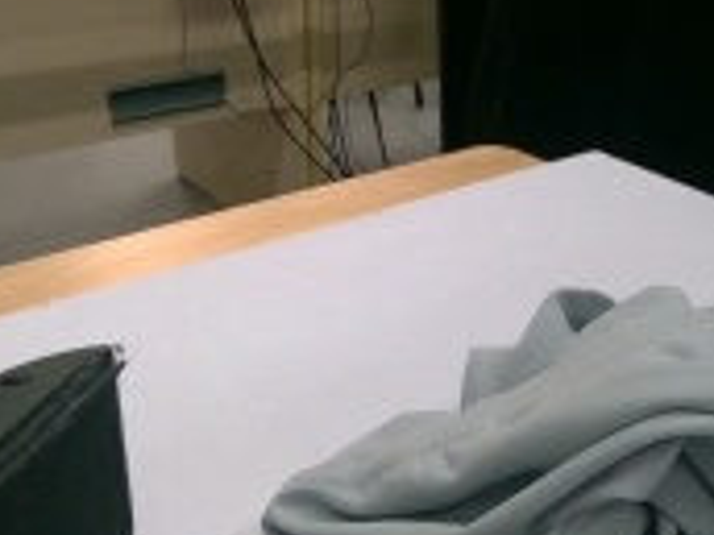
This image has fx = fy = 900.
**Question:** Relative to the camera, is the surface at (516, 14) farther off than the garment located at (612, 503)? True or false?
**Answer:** True

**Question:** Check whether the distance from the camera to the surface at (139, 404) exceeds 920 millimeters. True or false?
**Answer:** False

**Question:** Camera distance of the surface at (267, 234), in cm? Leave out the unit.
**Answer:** 57.2

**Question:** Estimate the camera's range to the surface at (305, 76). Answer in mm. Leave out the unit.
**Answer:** 1678

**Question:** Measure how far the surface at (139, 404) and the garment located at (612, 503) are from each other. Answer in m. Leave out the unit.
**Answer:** 0.228

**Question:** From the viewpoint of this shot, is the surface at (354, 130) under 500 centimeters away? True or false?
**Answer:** True

